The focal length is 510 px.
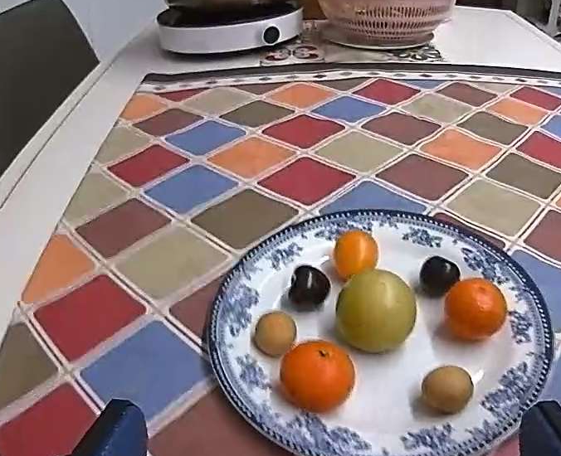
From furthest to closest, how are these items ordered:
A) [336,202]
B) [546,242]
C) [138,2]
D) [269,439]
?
[138,2] > [336,202] > [546,242] > [269,439]

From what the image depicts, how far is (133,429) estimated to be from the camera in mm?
107

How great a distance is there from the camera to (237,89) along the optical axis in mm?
664

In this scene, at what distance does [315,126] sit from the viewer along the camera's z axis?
0.557m

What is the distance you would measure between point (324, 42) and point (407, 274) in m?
0.595

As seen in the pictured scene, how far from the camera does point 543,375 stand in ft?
0.849

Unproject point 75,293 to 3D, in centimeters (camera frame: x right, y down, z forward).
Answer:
(-15.8, 4.7, 36.6)

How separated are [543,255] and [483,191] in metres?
0.097

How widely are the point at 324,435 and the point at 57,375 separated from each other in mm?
178

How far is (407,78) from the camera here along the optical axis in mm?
679

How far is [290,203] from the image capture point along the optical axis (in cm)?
43.8

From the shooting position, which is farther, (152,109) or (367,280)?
(152,109)

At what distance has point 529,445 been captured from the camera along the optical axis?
0.097 metres

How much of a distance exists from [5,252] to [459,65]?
66.4cm

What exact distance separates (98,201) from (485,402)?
0.375m

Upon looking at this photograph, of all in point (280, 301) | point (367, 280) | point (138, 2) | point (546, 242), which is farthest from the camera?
point (138, 2)

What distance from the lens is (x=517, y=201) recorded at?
42.2 centimetres

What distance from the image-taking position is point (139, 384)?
295 millimetres

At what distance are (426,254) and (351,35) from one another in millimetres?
522

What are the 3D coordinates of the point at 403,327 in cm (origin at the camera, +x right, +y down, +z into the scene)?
(7.1, 5.7, 28.5)

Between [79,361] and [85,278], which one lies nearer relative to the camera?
[79,361]

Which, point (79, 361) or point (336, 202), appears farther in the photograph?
point (336, 202)

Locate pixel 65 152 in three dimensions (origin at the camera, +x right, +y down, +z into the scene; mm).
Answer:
(-255, -92, 561)
